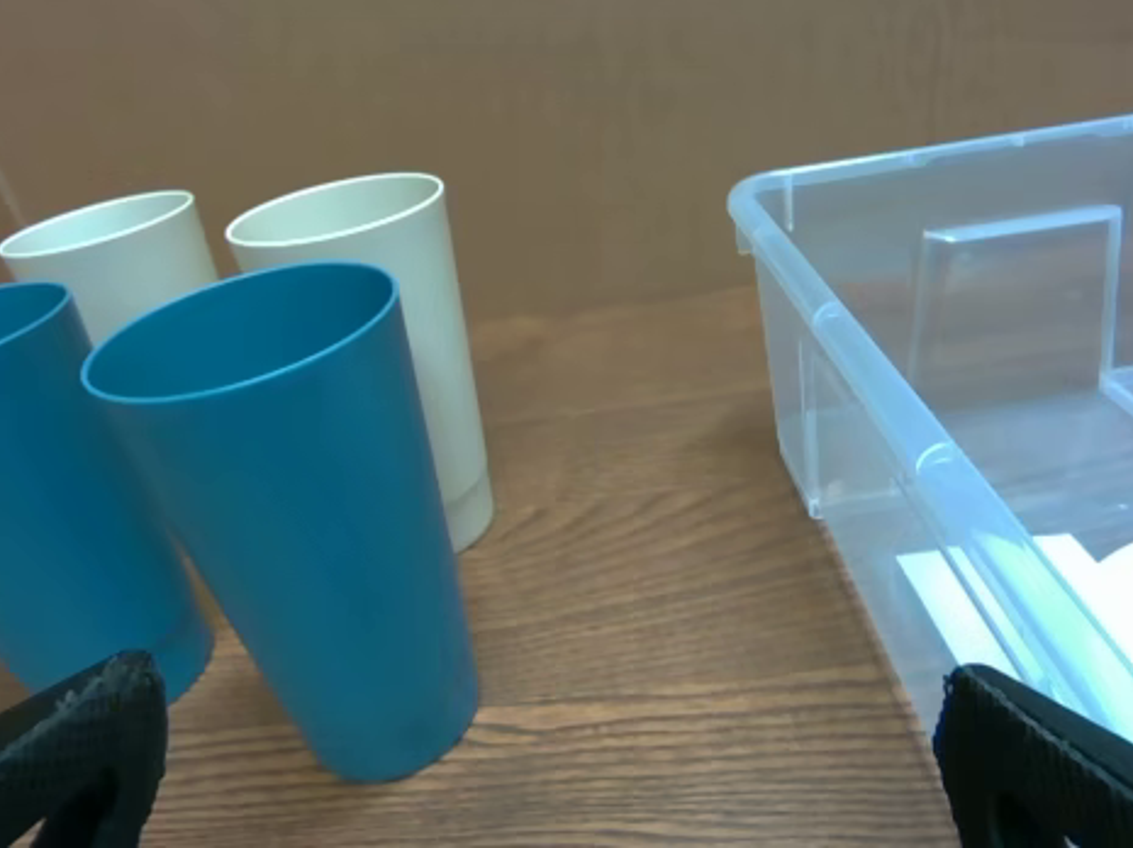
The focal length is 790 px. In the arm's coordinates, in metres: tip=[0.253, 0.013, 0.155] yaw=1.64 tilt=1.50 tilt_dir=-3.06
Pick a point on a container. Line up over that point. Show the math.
Container: pixel (1051, 288)
Spot straight below the gripper: below the image
Offset right in the image ≈ 0.236 m
Offset up in the image ≈ 0.311 m
Image right, in the arm's axes = (cos(yaw), sin(yaw)) = (cos(1.64), sin(1.64)) = (-0.069, 0.998)
Image up, in the arm's axes = (-sin(yaw), cos(yaw)) = (-0.998, -0.069)
Move = offset right * image right + offset up * image up = 0.236 * (-0.069, 0.998) + 0.311 * (-0.998, -0.069) = (-0.327, 0.214) m
Goal = tip + move = (0.253, 0.013) + (-0.327, 0.214) = (-0.074, 0.227) m
Distance to move = sqrt((-0.327)^2 + 0.214^2) = 0.391 m
Already lined up (within 0.02 m)? 0.391 >= 0.02, so no
